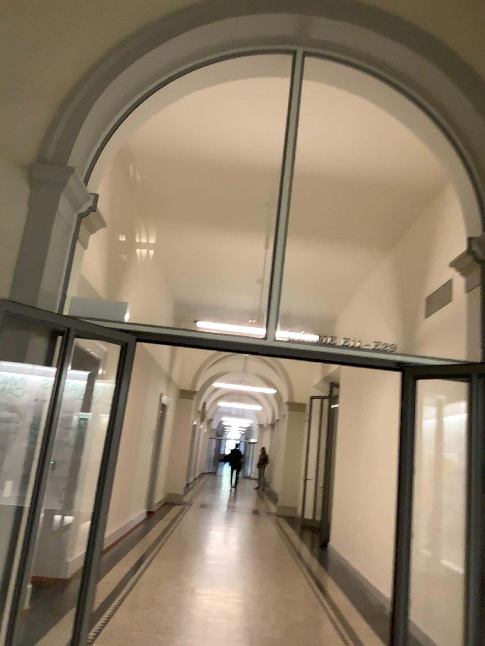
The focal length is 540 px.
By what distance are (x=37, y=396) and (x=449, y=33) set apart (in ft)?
11.2

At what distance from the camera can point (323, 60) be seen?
380cm

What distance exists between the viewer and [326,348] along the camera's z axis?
3289mm

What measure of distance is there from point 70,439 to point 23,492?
19.2 inches

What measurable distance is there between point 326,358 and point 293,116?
1.64m

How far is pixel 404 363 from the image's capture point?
3.18m

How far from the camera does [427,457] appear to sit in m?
4.45

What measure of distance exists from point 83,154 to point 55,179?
0.26m

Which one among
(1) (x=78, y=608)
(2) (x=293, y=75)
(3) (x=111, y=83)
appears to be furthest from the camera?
(2) (x=293, y=75)

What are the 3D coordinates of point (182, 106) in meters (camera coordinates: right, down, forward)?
(-0.47, -1.64, 4.12)

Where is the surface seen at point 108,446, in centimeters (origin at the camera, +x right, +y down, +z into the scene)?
(-73, 68, 293)

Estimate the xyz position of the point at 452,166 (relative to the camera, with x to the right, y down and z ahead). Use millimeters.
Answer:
(1450, -1076, 3756)

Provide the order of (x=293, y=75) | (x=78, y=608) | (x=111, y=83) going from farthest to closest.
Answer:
(x=293, y=75) > (x=111, y=83) > (x=78, y=608)

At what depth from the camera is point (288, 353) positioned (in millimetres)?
3281

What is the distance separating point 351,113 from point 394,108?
0.84m

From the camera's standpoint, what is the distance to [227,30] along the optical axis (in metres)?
3.49

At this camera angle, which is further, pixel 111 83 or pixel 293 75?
pixel 293 75

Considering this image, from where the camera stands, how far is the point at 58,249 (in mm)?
3154

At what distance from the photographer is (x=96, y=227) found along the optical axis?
3740 millimetres

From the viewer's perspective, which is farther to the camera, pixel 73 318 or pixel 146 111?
pixel 146 111

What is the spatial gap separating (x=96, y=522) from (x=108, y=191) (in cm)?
217

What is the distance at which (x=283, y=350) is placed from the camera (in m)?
3.28
